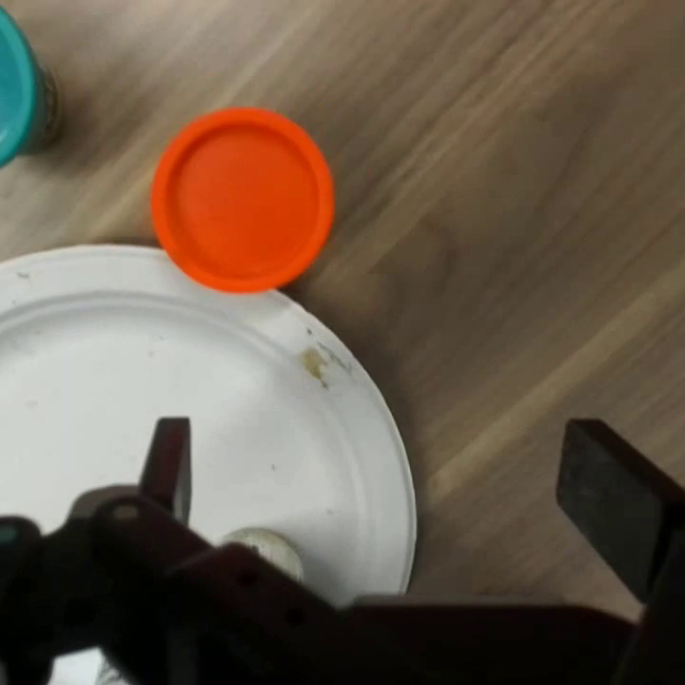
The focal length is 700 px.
- Measure the width of the orange lid from the image. Report lengths in millimeters.
= 50
- Camera distance of the orange lid? Report lengths in millimeters.
= 195
